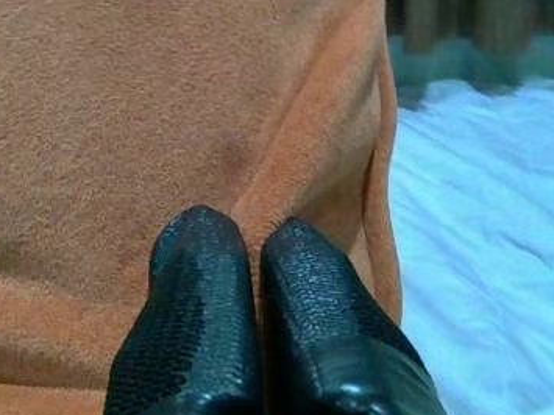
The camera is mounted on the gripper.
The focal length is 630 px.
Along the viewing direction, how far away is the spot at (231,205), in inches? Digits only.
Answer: 4.4
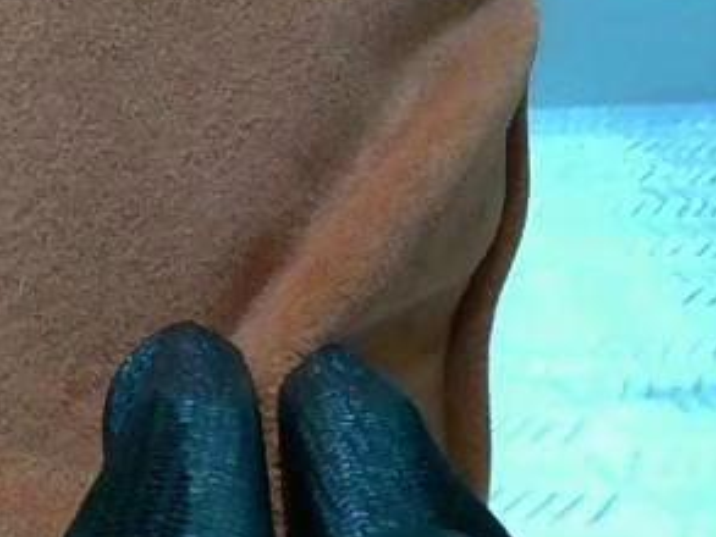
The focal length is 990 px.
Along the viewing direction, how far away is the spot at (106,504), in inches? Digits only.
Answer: 2.7
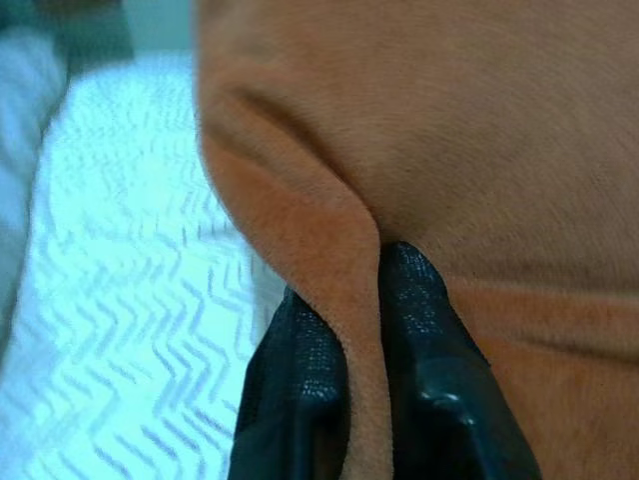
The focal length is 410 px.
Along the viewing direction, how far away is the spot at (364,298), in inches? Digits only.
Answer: 2.6
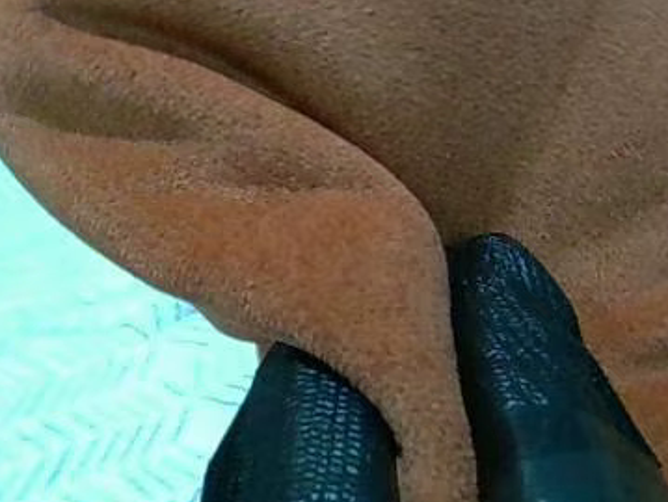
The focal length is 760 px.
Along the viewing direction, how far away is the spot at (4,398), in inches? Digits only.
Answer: 20.7
